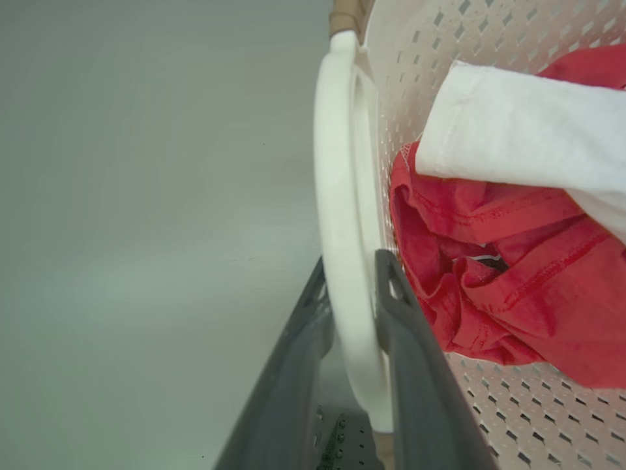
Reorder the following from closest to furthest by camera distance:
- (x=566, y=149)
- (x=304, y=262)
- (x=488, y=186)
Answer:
1. (x=566, y=149)
2. (x=488, y=186)
3. (x=304, y=262)

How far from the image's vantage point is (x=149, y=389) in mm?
379

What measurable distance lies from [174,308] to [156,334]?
0.037 metres

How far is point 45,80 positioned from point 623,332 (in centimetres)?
57.9

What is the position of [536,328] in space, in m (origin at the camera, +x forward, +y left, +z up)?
(0.138, -0.108, -0.045)

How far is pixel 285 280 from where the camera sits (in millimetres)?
375

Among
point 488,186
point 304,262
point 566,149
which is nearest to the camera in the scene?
point 566,149

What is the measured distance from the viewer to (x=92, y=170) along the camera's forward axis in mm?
400

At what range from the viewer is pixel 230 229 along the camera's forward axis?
0.382m

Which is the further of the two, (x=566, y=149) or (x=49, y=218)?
(x=49, y=218)

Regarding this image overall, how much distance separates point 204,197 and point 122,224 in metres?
0.099

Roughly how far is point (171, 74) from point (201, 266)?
225 mm

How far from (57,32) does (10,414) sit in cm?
45.7

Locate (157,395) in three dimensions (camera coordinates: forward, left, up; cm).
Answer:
(37.8, 17.8, -18.5)

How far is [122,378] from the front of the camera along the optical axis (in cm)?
38.3

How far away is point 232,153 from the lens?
38.9 cm

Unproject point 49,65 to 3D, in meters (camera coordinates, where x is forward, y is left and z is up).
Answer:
(0.405, 0.308, 0.199)

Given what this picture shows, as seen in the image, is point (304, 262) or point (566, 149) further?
point (304, 262)

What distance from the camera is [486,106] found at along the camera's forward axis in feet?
0.394

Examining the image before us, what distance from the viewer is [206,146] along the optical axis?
1.284 feet

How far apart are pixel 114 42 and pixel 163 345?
0.357 m

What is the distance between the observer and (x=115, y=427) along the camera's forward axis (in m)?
0.381
